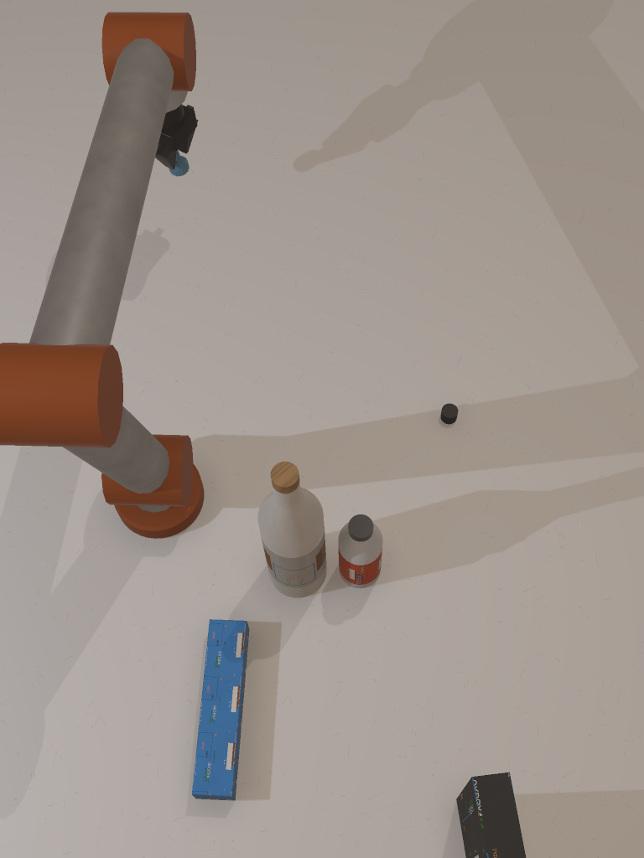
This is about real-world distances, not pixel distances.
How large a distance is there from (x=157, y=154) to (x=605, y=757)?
0.970 metres

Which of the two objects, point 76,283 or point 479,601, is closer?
point 76,283

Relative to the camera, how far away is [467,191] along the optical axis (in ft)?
5.293

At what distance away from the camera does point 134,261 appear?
1.566 metres

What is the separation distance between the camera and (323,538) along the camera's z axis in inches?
47.09

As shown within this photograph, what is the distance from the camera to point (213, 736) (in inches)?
47.05

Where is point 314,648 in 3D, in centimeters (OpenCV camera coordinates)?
(-0.9, 27.9, 127.8)

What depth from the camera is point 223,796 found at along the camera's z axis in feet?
3.826

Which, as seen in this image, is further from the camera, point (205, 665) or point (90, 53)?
point (90, 53)

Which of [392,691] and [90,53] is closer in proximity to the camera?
[392,691]

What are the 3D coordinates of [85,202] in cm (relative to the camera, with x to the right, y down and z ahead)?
(-23.9, -22.9, 101.9)

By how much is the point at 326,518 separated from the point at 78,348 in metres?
0.563

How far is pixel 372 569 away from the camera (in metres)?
1.262

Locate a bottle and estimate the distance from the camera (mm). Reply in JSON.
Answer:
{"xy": [293, 534], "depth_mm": 1133}

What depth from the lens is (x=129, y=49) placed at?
1202mm

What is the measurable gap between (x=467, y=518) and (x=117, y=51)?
0.739m

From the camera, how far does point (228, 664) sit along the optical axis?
48.57 inches

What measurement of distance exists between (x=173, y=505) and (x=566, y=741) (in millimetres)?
565

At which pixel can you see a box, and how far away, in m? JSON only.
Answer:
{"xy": [221, 710], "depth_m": 1.208}
